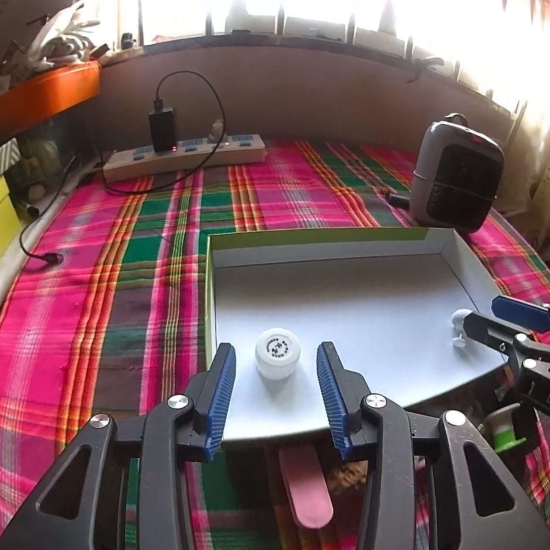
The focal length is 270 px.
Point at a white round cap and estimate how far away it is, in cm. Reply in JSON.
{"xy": [278, 356], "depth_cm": 15.1}
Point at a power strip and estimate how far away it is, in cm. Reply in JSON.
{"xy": [184, 159], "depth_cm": 35.1}
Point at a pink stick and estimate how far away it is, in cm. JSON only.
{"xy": [306, 482], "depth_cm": 10.2}
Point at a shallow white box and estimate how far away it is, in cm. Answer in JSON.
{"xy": [319, 238], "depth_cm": 21.6}
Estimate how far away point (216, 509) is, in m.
0.104
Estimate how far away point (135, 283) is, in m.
0.207
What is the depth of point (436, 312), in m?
0.202
